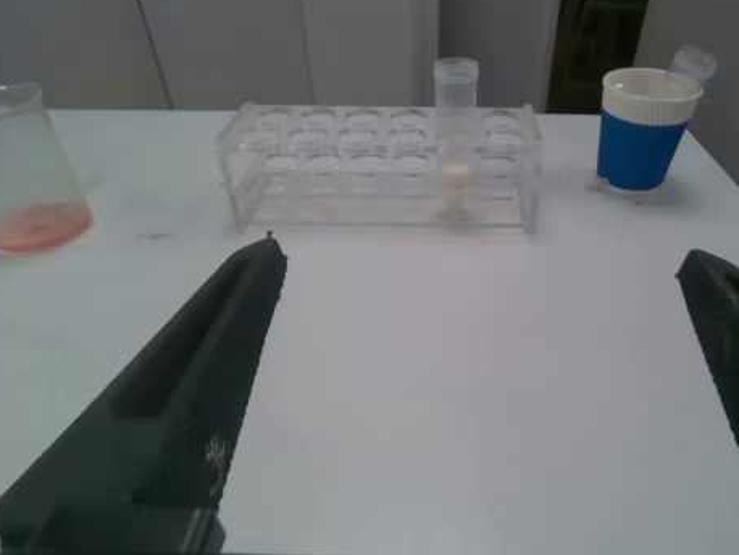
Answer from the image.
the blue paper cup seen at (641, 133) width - 6 cm
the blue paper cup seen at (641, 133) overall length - 10 cm
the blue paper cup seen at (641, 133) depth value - 41 cm
